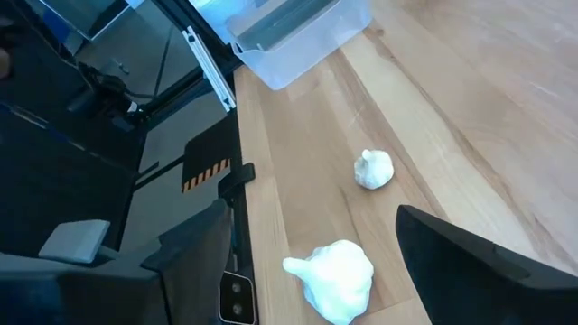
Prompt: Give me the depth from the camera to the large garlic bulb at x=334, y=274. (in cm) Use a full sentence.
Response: The range from the camera to the large garlic bulb at x=334, y=274 is 20.2 centimeters.

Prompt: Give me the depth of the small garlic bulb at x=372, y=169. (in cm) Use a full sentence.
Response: The range from the camera to the small garlic bulb at x=372, y=169 is 25.7 centimeters.

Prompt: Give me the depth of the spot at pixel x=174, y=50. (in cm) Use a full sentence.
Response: The range from the camera to the spot at pixel x=174, y=50 is 339.6 centimeters.

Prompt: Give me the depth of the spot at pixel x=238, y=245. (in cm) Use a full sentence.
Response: The range from the camera to the spot at pixel x=238, y=245 is 32.2 centimeters.

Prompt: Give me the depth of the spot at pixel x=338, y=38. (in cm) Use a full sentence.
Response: The range from the camera to the spot at pixel x=338, y=38 is 40.6 centimeters.

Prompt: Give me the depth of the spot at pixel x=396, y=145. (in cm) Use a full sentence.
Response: The range from the camera to the spot at pixel x=396, y=145 is 28.4 centimeters.

